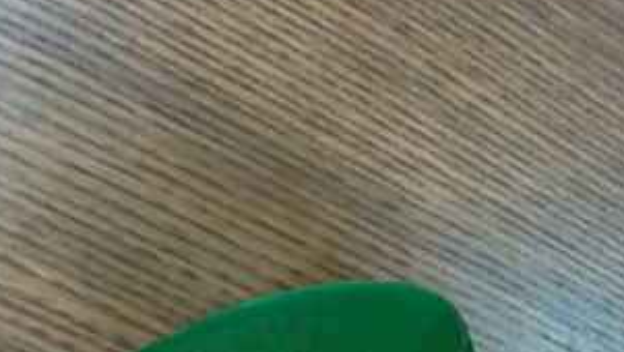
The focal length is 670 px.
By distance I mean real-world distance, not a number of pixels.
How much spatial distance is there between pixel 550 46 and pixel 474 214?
0.035 meters

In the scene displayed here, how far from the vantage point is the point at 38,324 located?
0.426 feet

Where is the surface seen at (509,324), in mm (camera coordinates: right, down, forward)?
(42, 32, 141)

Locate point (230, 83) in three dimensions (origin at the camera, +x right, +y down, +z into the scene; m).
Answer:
(-0.015, -0.017, 0.128)

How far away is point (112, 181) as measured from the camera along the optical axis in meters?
0.128

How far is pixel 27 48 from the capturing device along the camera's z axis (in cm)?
12.3

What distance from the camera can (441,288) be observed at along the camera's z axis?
0.138 m

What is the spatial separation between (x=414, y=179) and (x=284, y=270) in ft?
0.104

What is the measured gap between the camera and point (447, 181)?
0.442 ft

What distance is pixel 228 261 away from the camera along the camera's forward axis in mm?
132

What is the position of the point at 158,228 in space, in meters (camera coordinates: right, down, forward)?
(-0.030, 0.010, 0.130)

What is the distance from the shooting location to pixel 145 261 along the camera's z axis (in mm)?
131

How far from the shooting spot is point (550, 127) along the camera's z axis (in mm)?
135

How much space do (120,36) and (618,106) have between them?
9.8 cm

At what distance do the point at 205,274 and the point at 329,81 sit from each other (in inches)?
1.76

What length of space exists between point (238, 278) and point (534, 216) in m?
0.062

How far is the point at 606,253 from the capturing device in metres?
0.141

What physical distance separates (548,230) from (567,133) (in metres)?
0.020
